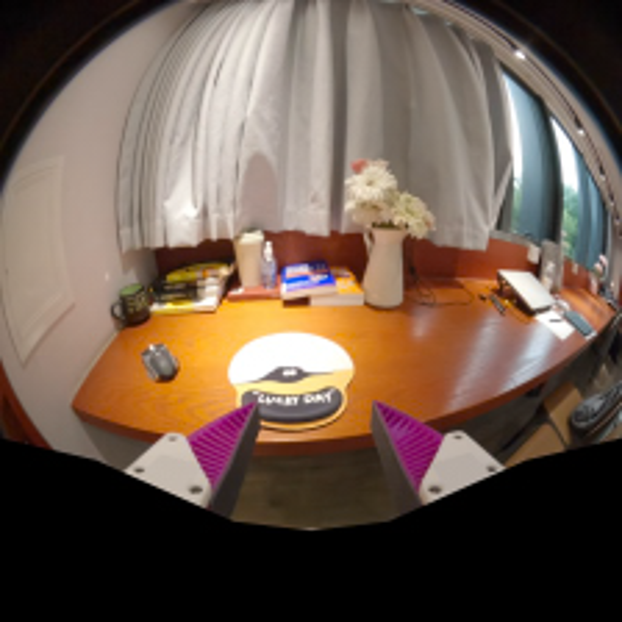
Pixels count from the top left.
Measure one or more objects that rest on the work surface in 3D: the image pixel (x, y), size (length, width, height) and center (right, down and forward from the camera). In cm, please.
1. mouse pad: [298, 381], [23.8, 22.5, 2.1], [-4.2, 10.7, 43.0] cm

